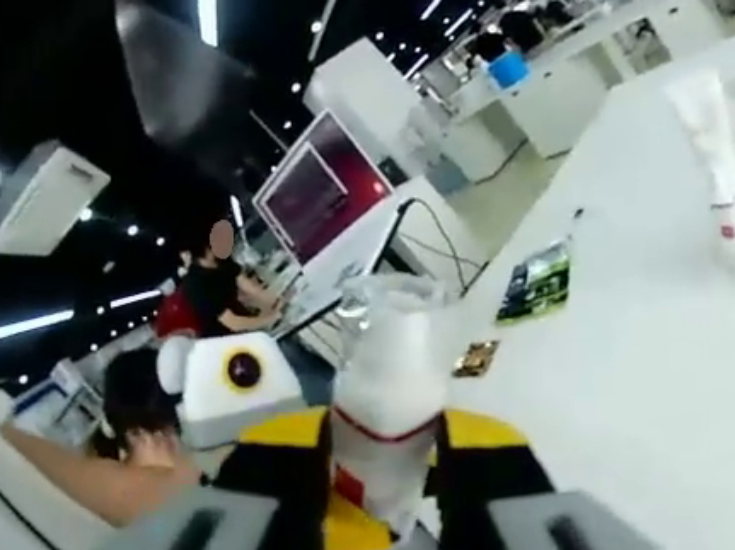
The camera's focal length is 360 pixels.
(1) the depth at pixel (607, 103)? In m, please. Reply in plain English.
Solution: The range from the camera to pixel (607, 103) is 0.756 meters.
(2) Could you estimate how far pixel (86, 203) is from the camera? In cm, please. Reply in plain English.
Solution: The camera is separated from pixel (86, 203) by 235.6 centimeters.
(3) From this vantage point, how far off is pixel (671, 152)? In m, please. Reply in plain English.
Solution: Seen from the camera, pixel (671, 152) lies at a depth of 0.403 meters.
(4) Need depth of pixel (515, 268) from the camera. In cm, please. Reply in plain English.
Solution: Pixel (515, 268) is at a depth of 56.5 centimeters.
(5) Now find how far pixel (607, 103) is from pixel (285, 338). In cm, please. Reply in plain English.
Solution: The direct distance between pixel (285, 338) and pixel (607, 103) works out to 103.4 centimeters.
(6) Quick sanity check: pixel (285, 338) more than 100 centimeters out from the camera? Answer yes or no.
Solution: no
